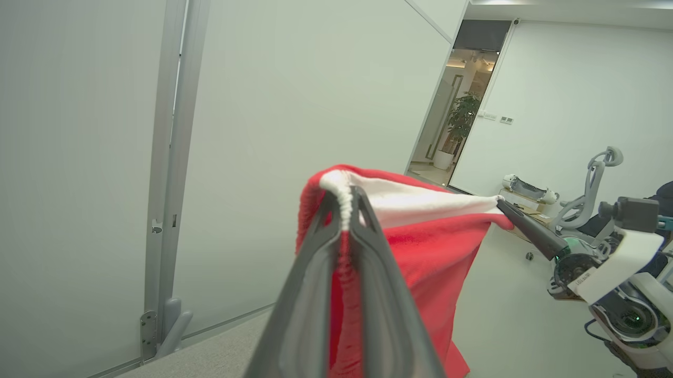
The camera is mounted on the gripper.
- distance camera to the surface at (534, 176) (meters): 3.1
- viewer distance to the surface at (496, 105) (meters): 3.4
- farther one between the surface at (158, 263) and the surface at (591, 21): surface at (591, 21)
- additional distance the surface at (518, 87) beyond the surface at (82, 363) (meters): 2.6
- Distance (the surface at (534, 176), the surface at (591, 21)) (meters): 1.8
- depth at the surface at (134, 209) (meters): 0.5
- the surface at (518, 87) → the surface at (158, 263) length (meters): 4.0
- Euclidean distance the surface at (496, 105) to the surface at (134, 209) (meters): 4.0
